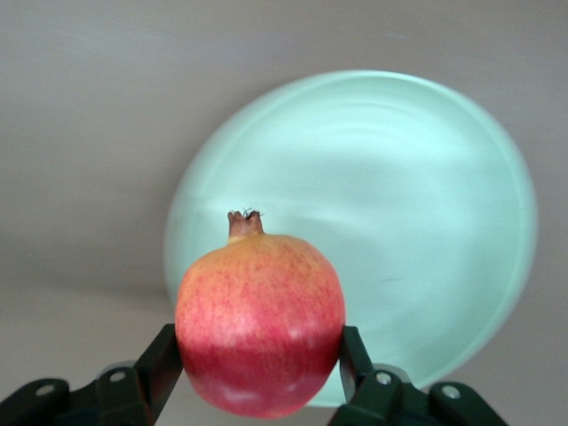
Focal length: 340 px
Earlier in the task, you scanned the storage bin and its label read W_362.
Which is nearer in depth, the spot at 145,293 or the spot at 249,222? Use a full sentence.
Between the spot at 145,293 and the spot at 249,222, the one more in the foreground is the spot at 249,222.
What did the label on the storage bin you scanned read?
W_362
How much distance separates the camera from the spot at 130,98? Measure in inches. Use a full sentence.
The z-distance from the camera to the spot at 130,98 is 8.0 inches.
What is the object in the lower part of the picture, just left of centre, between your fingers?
It is a pomegranate.
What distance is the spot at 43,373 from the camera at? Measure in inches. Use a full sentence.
Relative to the camera, the spot at 43,373 sits at a depth of 9.8 inches.
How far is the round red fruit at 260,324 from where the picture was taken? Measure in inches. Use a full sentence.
From the viewpoint of this photo, the round red fruit at 260,324 is 5.0 inches away.
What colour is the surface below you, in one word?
Grey
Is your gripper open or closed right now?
It is closed on an object, with a finger on each side.
